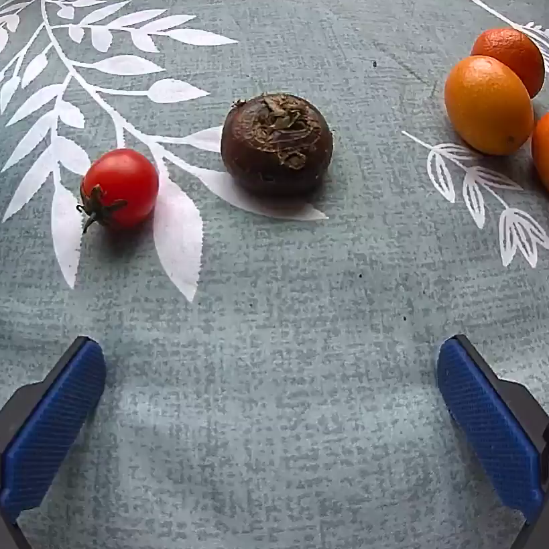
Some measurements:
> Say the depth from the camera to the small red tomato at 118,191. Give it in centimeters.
Approximately 12.3 centimeters.
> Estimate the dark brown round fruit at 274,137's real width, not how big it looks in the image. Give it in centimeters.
Approximately 3.8 centimeters.
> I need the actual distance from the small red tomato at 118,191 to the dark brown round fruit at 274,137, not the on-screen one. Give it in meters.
Somewhere around 0.054 meters.
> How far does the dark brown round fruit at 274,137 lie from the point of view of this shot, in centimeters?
Maybe 13.4 centimeters.
